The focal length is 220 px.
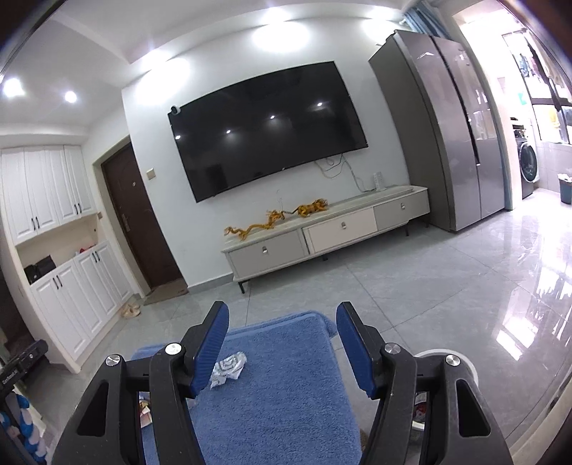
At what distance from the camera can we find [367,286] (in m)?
1.330

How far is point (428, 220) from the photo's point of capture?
1741 mm

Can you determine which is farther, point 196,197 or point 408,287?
point 196,197

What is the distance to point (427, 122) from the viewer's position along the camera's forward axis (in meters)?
1.212

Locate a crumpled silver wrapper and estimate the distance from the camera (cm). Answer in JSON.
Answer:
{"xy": [229, 368], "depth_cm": 38.9}

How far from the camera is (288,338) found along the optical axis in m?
0.471

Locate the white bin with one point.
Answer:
[434,354]

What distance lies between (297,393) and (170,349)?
1.097 feet

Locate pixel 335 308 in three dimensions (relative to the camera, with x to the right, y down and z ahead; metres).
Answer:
(0.313, 0.352, 1.246)

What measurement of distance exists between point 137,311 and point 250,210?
5.756 ft

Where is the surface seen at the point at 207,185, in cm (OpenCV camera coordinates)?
(-62.9, -53.5, 169.9)

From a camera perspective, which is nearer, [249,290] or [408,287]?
[408,287]

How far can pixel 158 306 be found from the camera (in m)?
2.105

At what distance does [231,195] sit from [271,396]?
1.685 m

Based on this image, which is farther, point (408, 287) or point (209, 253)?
point (209, 253)

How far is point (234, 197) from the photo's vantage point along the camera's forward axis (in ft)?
5.912

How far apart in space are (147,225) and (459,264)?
3.224 meters

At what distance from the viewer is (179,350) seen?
0.072 metres

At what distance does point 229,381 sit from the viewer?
1.274ft
